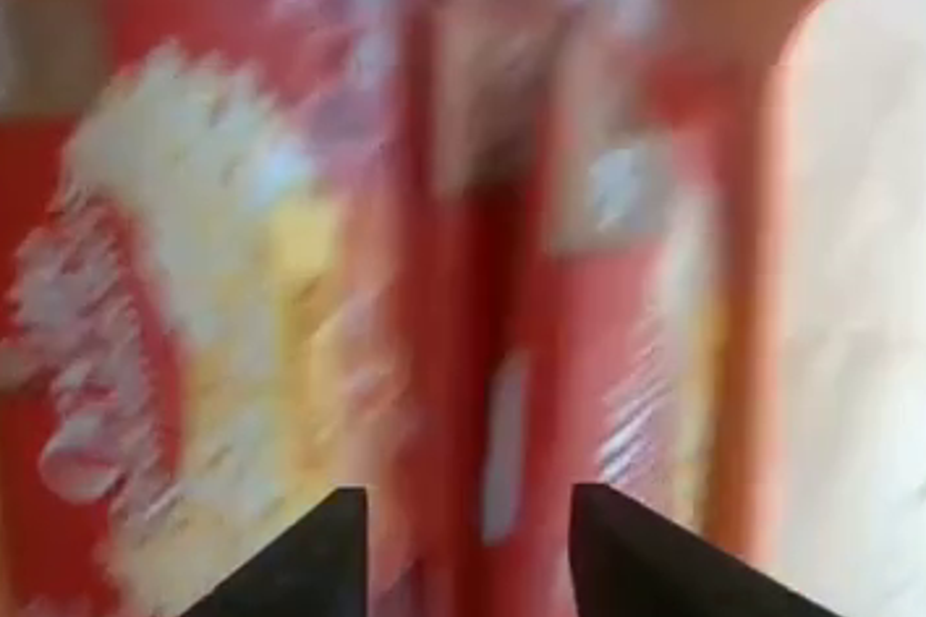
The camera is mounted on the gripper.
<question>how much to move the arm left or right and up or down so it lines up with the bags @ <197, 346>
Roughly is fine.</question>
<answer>Move the gripper 4 centimetres left and 1 centimetre up.</answer>
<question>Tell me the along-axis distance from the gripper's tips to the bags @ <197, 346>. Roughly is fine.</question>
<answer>Approx. 5 centimetres.</answer>
